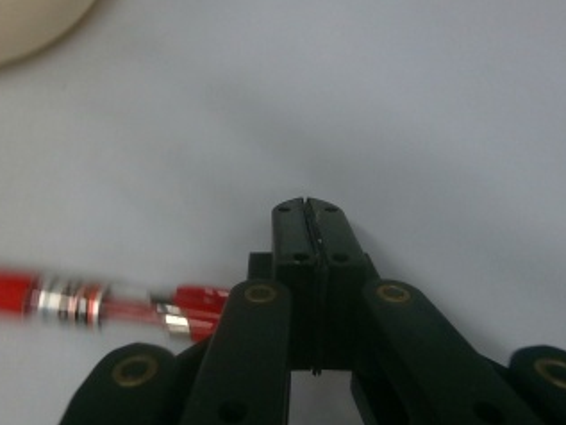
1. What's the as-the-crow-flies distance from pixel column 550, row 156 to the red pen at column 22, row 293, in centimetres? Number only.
16.7
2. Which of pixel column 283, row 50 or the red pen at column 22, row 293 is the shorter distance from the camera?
red pen at column 22, row 293
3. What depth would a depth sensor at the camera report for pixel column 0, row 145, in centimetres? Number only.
11.9
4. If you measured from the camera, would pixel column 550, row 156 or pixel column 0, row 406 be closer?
pixel column 0, row 406
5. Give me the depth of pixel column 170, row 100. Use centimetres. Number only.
12.9
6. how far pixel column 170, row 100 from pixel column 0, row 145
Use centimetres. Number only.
5.6
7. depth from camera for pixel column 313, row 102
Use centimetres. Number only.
13.2
